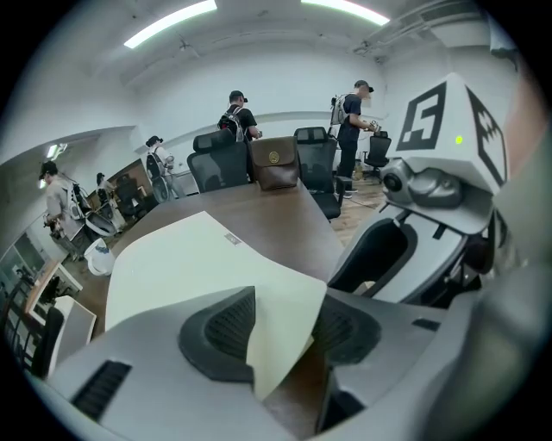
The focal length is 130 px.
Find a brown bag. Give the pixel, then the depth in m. (x=273, y=177), 0.469 m
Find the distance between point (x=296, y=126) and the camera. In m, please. 2.295 m
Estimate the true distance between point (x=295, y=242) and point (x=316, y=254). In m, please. 0.048 m
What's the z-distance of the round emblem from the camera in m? 0.437 m
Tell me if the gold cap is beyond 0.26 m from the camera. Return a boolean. gold cap not found
